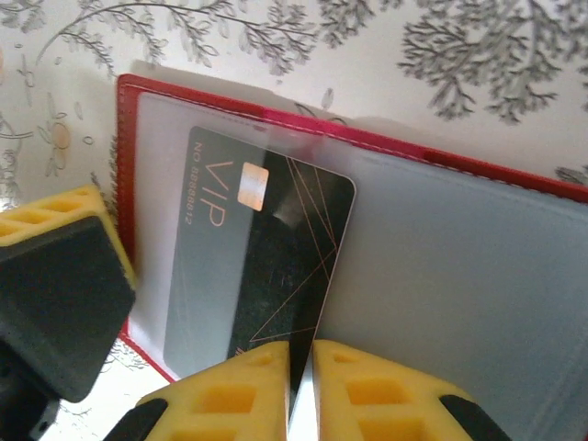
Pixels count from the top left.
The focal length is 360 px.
Operator: What's the depth to the card holder at (415, 148)?
Robot: 8.1 centimeters.
Operator: What's the distance to pixel (390, 139) from the camera position?
Robot: 8.4 centimeters.
Operator: Given pixel (404, 182) and pixel (292, 338), return the one farther from the camera.
Robot: Pixel (292, 338).
